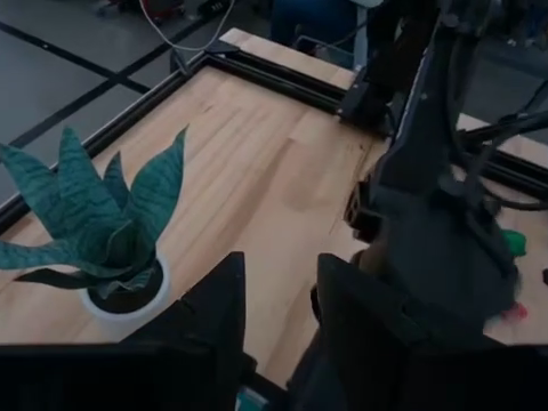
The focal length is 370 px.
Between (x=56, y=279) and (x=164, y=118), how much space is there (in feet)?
1.504

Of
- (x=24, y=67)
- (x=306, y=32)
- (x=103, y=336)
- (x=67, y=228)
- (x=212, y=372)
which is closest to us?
(x=212, y=372)

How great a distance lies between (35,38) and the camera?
7.494ft

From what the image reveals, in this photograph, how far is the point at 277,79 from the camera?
31.70 inches

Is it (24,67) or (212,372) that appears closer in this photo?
(212,372)

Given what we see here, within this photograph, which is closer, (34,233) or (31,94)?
(34,233)

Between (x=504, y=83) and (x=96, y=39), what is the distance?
2802 millimetres

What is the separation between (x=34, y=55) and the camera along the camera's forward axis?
85.19 inches

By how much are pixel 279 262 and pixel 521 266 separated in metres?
0.383

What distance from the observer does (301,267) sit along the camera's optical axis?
522 mm

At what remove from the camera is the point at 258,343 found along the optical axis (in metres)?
0.443

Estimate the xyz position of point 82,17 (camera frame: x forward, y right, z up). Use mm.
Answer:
(2535, -1364, 1341)

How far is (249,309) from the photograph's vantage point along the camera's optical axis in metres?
0.467

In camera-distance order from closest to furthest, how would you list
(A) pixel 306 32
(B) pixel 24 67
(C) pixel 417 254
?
(C) pixel 417 254 < (A) pixel 306 32 < (B) pixel 24 67

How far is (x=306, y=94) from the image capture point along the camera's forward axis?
0.787m

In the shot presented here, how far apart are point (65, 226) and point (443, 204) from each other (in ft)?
0.940

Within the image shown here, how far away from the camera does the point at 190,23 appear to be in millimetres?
2755

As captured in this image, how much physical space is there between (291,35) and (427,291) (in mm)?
1960

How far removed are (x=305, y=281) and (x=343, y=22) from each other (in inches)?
61.94

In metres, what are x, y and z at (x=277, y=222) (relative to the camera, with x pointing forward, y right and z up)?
(0.567, 0.005, -0.025)

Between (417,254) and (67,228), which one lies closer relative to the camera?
(417,254)

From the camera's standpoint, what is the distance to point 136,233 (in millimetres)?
337

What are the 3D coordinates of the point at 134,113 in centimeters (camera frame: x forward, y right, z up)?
(65.2, -25.3, 16.6)
